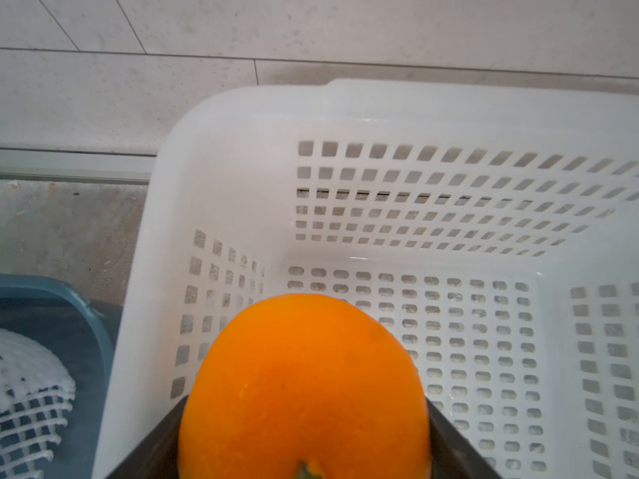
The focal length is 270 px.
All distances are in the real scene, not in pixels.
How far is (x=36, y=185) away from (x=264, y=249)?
0.212 meters

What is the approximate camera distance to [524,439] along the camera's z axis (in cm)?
17.4

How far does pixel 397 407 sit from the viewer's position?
0.244ft

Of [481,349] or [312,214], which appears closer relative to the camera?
[312,214]

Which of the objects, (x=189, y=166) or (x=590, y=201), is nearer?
(x=189, y=166)

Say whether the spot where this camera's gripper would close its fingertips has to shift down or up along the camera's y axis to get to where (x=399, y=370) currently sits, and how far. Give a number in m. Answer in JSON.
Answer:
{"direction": "up", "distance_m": 0.019}

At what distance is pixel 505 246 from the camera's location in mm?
182

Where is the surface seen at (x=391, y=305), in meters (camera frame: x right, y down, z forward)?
(0.049, 0.043, 0.189)

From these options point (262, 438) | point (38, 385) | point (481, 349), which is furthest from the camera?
point (481, 349)

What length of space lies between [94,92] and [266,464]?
212mm

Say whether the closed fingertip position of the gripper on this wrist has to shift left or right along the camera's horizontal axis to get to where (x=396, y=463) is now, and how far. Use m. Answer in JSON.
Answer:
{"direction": "right", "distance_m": 0.026}

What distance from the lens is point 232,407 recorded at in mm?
67

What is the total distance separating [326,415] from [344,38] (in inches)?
6.03

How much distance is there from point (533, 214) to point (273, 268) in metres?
0.153

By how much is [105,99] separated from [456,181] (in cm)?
21.5

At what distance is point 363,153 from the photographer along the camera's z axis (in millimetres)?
120

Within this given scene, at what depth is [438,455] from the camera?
7.8 cm

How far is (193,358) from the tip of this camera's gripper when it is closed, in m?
0.046

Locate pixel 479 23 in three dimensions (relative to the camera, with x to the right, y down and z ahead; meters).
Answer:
(0.075, -0.095, 0.139)

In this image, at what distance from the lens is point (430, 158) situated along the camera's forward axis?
130 millimetres

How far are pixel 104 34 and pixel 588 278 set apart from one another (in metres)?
0.297

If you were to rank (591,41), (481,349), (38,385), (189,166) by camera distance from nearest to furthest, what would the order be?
1. (189,166)
2. (38,385)
3. (591,41)
4. (481,349)

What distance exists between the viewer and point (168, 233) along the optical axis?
9.1cm

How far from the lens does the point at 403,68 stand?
6.21 inches

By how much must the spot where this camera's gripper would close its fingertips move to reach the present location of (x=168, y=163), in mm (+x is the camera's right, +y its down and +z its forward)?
(-50, -81, 5)

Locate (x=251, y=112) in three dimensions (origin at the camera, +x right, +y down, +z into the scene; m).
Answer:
(-0.027, -0.045, 0.105)

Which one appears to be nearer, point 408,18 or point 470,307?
point 408,18
